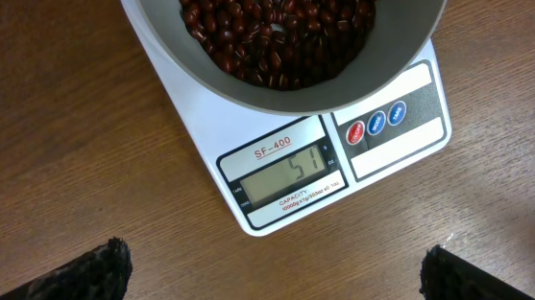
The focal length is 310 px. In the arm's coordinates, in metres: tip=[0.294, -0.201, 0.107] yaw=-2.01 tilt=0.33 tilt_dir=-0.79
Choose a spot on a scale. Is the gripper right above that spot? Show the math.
Scale: pixel (288, 162)
Where the gripper would land: (261, 183)
Offset right in the picture ≈ 0.017 m
Offset up in the picture ≈ 0.013 m
Picture right, in the arm's axes = (cos(yaw), sin(yaw)) = (cos(-2.01), sin(-2.01)) = (-0.425, -0.905)
Picture up, in the arm's axes = (-sin(yaw), cos(yaw)) = (0.905, -0.425)
Move = offset right × picture right + offset up × picture up = 0.017 × (-0.425, -0.905) + 0.013 × (0.905, -0.425) = (0.005, -0.021) m
New position = tip + move = (0.294, -0.201) + (0.005, -0.021) = (0.299, -0.222) m
Length of the move = √(0.005² + (-0.021)²) = 0.022 m
Lined up (within 0.02 m)? 0.022 ≥ 0.02, so no
